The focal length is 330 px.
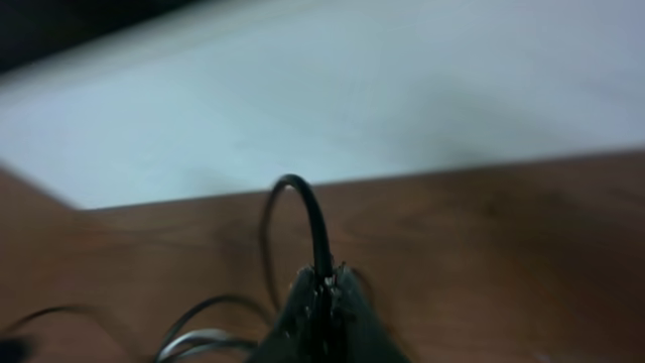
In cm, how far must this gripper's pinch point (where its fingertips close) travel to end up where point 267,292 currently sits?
51.7

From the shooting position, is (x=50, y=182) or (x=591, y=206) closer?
(x=591, y=206)

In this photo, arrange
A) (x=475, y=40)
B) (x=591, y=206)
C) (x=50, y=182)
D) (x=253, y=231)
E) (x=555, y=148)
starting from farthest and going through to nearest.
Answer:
(x=50, y=182)
(x=253, y=231)
(x=555, y=148)
(x=591, y=206)
(x=475, y=40)

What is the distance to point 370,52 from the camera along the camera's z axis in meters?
0.43

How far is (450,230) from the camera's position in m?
0.53

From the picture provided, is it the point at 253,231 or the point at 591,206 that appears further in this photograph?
the point at 253,231

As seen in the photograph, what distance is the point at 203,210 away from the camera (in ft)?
2.47

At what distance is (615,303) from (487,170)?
0.25m

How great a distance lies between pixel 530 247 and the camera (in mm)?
476

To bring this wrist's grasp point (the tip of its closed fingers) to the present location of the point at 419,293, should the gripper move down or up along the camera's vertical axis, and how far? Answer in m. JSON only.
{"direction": "down", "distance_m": 0.137}

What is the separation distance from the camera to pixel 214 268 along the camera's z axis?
2.124 feet

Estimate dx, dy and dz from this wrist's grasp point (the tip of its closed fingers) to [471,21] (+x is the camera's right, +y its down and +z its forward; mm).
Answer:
(180, -223, 290)

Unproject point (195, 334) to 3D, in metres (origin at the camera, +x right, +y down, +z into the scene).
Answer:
(-0.221, 0.274, 0.578)

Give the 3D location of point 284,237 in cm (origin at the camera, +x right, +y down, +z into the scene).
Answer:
(-6.7, 11.1, 63.3)

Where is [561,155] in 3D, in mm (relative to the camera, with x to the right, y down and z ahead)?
(404, -40, 539)

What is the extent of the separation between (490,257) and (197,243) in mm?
560

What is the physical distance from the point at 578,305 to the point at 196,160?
0.67 metres

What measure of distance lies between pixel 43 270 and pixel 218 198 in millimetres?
505

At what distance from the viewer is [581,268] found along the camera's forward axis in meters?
0.44

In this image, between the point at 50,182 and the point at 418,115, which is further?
the point at 50,182

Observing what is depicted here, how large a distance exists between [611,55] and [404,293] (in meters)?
0.41

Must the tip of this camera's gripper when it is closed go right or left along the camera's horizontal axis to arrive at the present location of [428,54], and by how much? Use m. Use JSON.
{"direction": "right", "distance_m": 0.143}

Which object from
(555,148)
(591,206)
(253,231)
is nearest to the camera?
(591,206)

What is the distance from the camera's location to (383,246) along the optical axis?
0.56 meters

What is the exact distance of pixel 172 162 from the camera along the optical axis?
0.68 meters

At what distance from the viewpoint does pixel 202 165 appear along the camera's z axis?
678 millimetres

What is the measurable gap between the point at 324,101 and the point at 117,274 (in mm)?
610
